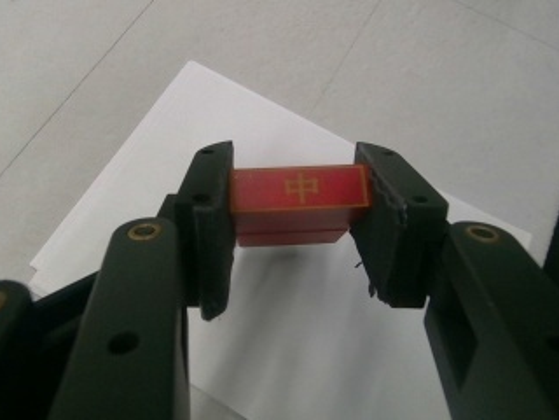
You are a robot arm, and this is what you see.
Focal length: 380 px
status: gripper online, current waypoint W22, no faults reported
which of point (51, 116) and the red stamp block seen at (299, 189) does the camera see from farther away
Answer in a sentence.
I'd go with point (51, 116).
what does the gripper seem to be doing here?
holding a small red block
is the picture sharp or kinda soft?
it's a bit soft and grainy, with fairly dull lighting.
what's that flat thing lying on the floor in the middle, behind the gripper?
it looks like white paper.
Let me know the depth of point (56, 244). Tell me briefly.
135 millimetres, roughly.
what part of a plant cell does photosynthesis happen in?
the chloroplasts
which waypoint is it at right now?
W22
